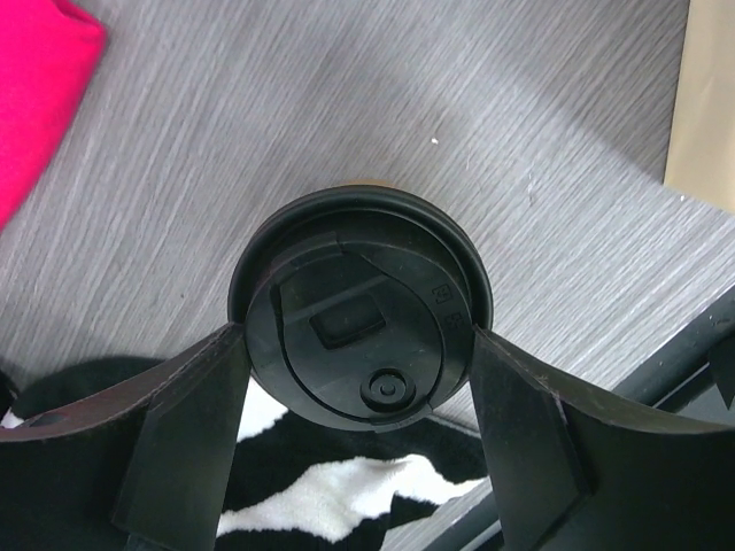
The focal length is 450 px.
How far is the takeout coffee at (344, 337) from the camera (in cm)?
15.1
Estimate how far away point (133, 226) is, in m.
0.242
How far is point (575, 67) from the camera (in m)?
0.199
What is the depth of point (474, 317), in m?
0.154
